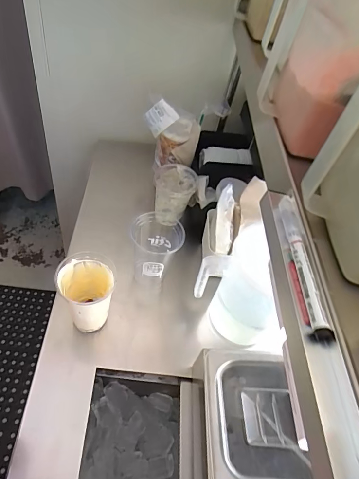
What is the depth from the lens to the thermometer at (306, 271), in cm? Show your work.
Edge pixels: (282, 197), (325, 345)
Physical size parallel to the image plane ~ 13.4 cm
Apparent size = sqrt((325 - 282)**2 + (345 - 197)**2) = 154 px
Focal length ~ 320 px
Depth = focal length * physical size / apparent size = 320 * 13.4 / 154 = 27.8 cm
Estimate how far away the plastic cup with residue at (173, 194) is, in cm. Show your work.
Edge pixels: (171, 163), (171, 225)
Physical size parallel to the image plane ~ 14.1 cm
Apparent size = 225 - 163 = 62 px
Depth = focal length * physical size / apparent size = 320 * 14.1 / 62 = 72.8 cm
